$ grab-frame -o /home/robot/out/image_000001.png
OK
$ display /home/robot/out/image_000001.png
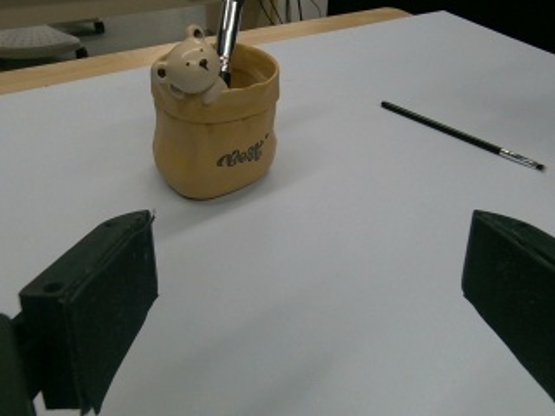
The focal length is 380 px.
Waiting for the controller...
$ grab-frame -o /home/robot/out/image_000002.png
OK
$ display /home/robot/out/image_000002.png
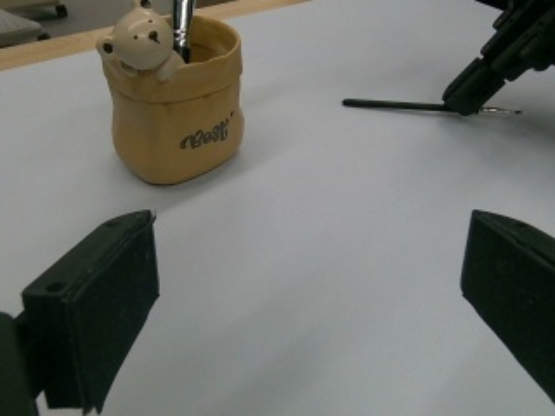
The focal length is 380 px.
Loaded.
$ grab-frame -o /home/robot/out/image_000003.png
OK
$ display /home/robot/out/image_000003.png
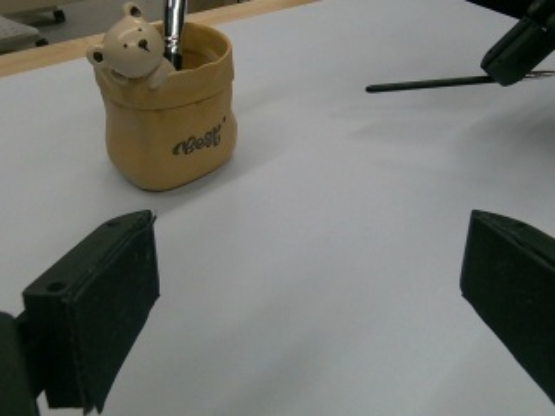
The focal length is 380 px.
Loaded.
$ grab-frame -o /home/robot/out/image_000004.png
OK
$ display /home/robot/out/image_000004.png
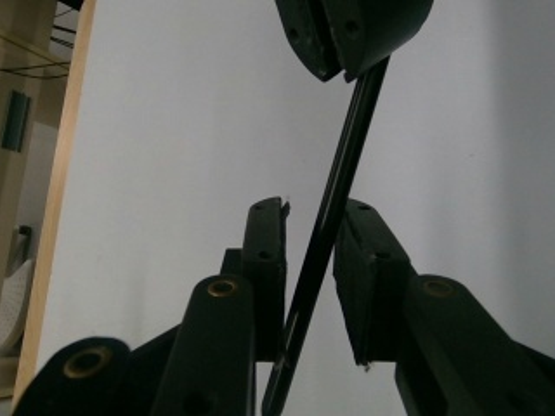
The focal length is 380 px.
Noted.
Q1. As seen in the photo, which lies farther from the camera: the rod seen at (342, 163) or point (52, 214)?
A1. point (52, 214)

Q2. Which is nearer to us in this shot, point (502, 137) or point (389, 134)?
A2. point (502, 137)

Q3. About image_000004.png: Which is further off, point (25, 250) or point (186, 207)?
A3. point (25, 250)

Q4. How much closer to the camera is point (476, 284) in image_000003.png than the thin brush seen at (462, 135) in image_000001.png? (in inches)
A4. 9.6

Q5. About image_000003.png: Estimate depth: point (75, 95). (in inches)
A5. 12.2

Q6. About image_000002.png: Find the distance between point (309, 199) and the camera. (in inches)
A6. 9.5

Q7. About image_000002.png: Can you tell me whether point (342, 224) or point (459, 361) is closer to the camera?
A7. point (459, 361)

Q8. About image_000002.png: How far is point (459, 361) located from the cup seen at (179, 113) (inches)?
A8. 7.4

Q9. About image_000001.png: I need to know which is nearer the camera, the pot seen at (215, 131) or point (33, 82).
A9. pot seen at (215, 131)

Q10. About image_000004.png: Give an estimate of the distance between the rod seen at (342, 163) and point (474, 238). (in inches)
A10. 4.3

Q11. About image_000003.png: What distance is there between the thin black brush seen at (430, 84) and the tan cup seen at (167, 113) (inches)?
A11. 9.1

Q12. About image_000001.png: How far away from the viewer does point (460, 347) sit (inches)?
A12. 7.6

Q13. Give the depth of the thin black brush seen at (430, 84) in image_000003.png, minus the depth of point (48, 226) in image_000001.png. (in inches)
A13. 3.7

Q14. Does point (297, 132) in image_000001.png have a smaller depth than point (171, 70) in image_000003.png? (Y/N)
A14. N

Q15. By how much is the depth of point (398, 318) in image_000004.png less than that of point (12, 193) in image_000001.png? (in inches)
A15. 6.6

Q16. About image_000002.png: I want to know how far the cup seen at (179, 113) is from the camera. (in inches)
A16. 8.1

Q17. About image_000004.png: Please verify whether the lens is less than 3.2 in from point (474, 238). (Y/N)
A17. N

